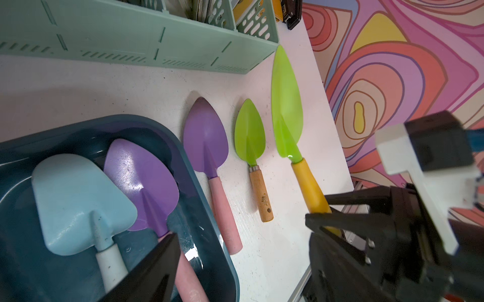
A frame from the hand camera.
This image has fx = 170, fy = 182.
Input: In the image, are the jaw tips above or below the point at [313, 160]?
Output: The jaw tips appear below the point at [313, 160] in the image.
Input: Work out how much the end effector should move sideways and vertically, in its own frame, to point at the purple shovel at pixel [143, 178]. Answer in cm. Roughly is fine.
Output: The sideways and vertical offset from the gripper's axis to the purple shovel at pixel [143, 178] is 12 centimetres to the left and 3 centimetres down.
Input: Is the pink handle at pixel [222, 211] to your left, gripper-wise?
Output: yep
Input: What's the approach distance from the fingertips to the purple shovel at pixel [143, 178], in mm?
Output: Along where the gripper points, the separation between its tips and the purple shovel at pixel [143, 178] is 103 millimetres.
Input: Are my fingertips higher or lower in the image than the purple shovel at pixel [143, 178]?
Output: The fingertips are lower in the image.
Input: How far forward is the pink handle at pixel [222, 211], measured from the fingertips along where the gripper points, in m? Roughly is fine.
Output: Depth-wise, along the approach, the pink handle at pixel [222, 211] lies in front of the fingers by 0.12 metres.
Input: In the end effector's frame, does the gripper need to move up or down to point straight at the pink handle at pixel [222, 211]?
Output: For pointing at the pink handle at pixel [222, 211], the required vertical shift in the tool frame is down.
